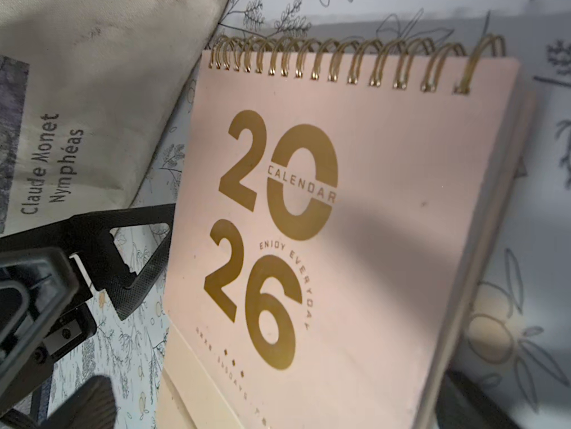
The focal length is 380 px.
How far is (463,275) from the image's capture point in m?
0.088

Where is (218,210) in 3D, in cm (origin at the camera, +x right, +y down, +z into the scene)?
(-2.9, -0.2, 16.2)

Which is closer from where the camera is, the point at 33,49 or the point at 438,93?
the point at 438,93

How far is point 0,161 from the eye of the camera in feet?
0.825

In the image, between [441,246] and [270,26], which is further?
[270,26]

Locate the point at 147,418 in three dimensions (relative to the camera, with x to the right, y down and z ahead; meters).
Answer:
(-0.094, 0.127, 0.264)

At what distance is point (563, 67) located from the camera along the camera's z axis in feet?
0.274

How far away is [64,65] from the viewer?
0.216 m

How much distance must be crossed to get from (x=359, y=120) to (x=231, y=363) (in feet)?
0.337

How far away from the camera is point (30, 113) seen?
231 mm

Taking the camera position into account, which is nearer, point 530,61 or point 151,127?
point 530,61

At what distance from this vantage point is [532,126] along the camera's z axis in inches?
3.47

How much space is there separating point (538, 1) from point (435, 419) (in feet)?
0.324

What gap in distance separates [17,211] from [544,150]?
33.8 centimetres

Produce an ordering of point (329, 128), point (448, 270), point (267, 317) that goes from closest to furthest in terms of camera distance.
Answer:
1. point (448, 270)
2. point (329, 128)
3. point (267, 317)

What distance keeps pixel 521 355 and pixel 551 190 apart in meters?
0.036

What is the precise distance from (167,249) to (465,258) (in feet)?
0.563

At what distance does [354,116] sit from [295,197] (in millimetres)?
31

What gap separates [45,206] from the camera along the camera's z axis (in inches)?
11.61

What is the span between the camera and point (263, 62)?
0.462 ft

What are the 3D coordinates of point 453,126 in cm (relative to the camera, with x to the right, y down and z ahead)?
(3.7, -1.9, 8.5)

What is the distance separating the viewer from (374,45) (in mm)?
120

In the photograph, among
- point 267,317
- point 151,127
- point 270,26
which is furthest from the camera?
point 151,127
